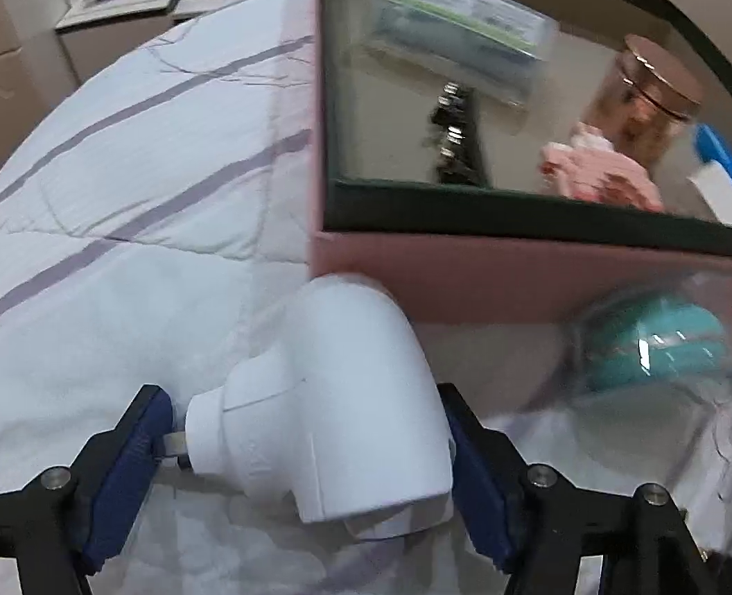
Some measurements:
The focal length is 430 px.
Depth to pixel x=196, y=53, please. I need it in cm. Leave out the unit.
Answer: 17.7
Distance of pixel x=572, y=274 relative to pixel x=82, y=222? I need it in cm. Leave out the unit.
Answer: 15.8
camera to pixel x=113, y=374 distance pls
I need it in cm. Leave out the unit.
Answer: 10.7
